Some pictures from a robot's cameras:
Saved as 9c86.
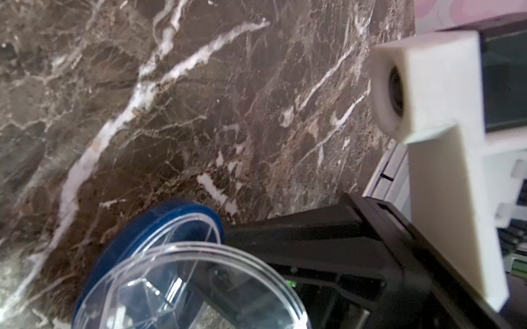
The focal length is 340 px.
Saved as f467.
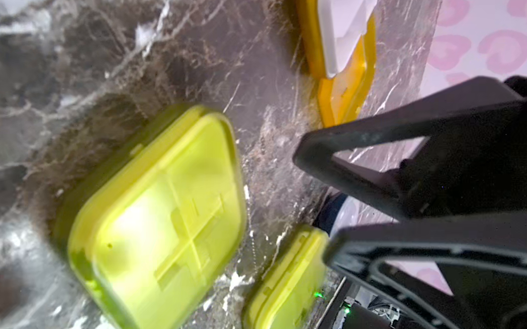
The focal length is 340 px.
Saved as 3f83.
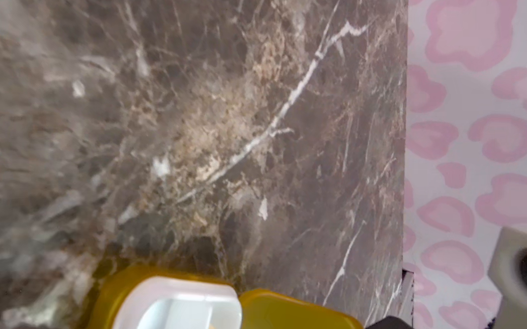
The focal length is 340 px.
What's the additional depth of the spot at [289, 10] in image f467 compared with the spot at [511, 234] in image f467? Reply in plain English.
The depth of the spot at [289, 10] in image f467 exceeds that of the spot at [511, 234] in image f467 by 6.6 centimetres.
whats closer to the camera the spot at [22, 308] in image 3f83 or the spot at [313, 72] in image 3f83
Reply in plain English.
Between the spot at [22, 308] in image 3f83 and the spot at [313, 72] in image 3f83, the lens is nearest to the spot at [22, 308] in image 3f83.
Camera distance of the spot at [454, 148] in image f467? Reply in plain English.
The camera's distance to the spot at [454, 148] in image f467 comes out to 16.0 centimetres.
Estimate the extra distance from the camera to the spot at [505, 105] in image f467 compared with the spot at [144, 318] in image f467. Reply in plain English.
The extra depth of the spot at [505, 105] in image f467 over the spot at [144, 318] in image f467 is 4.4 centimetres.
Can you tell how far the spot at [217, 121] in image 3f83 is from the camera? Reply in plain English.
The spot at [217, 121] in image 3f83 sits 13.8 centimetres from the camera.
